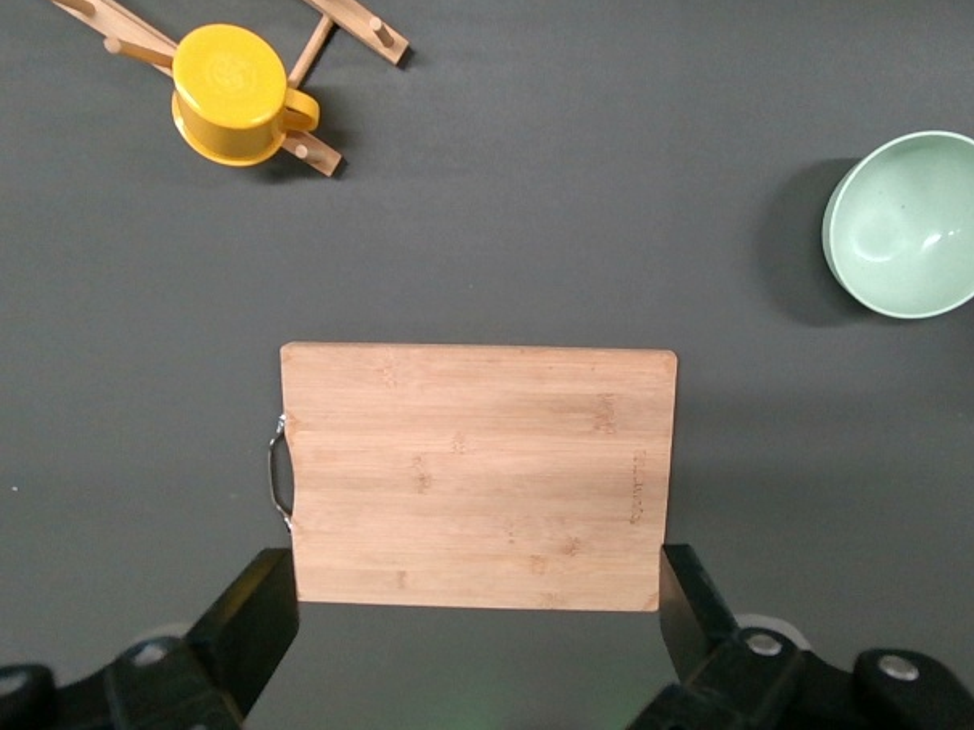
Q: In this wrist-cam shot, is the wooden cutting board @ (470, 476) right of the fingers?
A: No
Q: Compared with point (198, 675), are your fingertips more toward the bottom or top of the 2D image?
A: Top
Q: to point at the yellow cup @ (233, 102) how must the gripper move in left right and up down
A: 0.171 meters to the left, then 0.199 meters up
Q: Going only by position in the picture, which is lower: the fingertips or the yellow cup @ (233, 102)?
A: The fingertips
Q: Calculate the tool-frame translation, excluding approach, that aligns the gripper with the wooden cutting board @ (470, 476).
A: 0.033 meters to the left, then 0.079 meters down
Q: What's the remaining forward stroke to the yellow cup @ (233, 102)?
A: Approximately 0.245 meters
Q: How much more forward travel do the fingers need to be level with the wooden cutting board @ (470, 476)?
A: Approximately 0.368 meters
